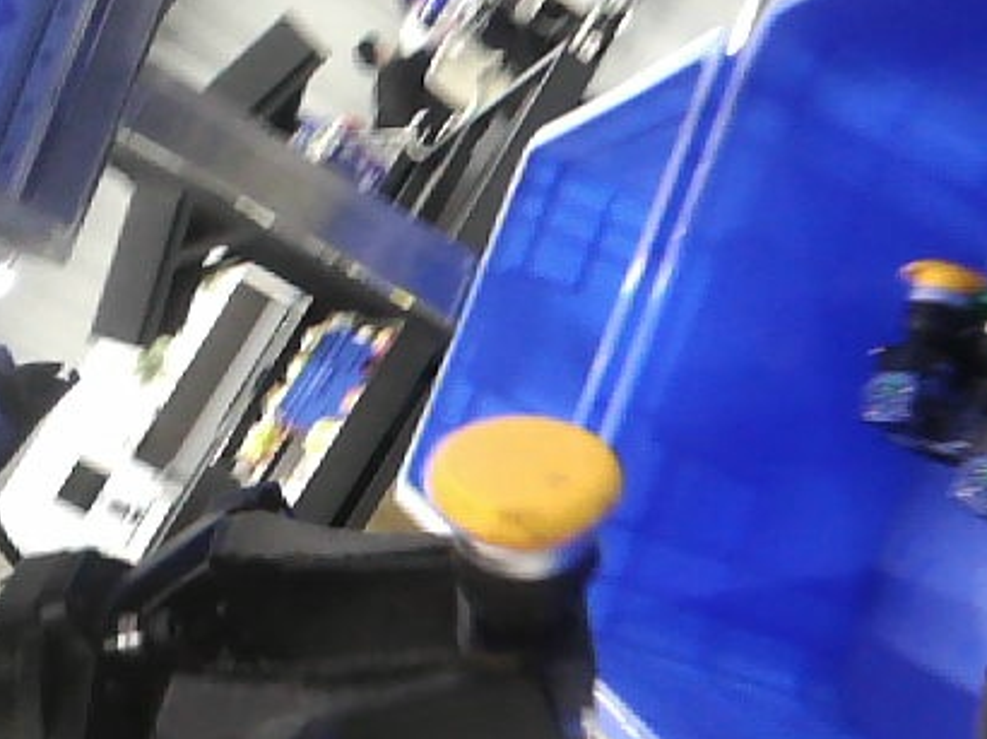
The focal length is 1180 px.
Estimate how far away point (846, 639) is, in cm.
58.9
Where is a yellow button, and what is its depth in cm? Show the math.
Location: (521, 480)
Endpoints: (427, 483), (622, 483)
Size in pixels = 622 - 427 = 195 px
Real size ~ 3.7 cm
Distance from the camera = focal length * real size / size in pixels = 1180 * 3.7 / 195 = 22.4 cm
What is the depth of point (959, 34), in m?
0.491
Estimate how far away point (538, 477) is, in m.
0.227
